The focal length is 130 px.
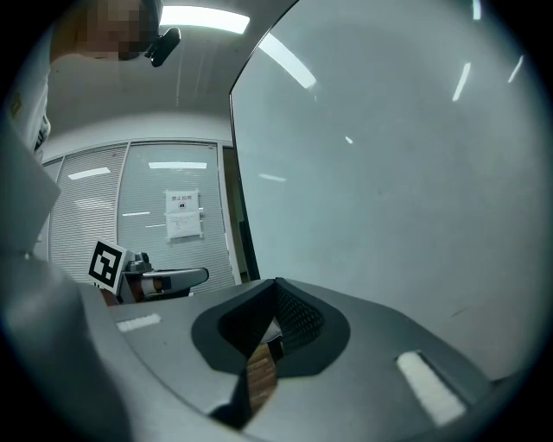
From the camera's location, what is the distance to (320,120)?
0.473 ft

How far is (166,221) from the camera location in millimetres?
993

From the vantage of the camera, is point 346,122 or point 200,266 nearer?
point 346,122

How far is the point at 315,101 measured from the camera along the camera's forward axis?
142 mm

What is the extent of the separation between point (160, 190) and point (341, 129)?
1.498 metres

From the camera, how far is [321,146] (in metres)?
0.150

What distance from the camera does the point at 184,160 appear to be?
1185 mm

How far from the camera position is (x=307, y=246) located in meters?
0.186

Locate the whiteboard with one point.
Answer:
(398, 173)

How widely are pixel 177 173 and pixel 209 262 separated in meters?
0.959

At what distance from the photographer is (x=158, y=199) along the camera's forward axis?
984 millimetres

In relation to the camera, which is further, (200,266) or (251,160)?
(200,266)

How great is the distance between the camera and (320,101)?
0.451 feet

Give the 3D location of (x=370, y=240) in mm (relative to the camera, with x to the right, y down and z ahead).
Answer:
(97, 22, 118)

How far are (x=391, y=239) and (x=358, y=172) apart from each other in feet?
0.250

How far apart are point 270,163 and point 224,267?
123.0 centimetres

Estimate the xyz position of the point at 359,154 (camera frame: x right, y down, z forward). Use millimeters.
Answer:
(87, -69, 117)
